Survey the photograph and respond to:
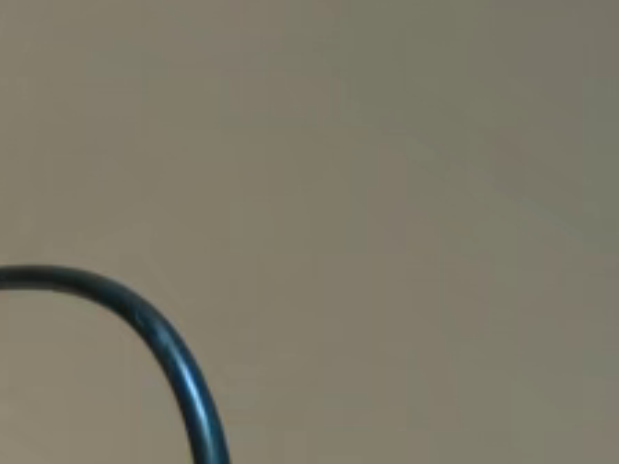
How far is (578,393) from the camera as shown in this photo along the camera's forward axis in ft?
2.022

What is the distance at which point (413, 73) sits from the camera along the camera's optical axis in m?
0.522

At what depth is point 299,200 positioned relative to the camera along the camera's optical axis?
1.828ft

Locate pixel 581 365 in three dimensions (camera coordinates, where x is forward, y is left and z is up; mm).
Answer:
(607, -177, -88)

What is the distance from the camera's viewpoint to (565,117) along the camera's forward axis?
0.533 m

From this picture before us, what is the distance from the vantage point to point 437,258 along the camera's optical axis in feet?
1.880

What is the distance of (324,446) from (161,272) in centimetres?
17.4

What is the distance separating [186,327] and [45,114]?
169 millimetres

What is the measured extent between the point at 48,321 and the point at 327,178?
0.217m

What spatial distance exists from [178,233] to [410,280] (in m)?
0.151

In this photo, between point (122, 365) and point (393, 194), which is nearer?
point (393, 194)

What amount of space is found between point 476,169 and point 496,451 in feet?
0.699

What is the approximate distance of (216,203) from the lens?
559 mm

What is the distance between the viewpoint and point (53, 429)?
64.1 cm

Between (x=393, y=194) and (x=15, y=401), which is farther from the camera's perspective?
(x=15, y=401)

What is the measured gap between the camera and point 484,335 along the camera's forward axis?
0.597 metres

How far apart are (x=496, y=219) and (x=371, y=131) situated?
96mm

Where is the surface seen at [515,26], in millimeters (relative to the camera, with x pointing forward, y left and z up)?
(510, -113, 115)

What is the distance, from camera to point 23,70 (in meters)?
0.524

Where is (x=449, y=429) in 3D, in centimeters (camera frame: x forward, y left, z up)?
(63.1, -9.4, -13.6)
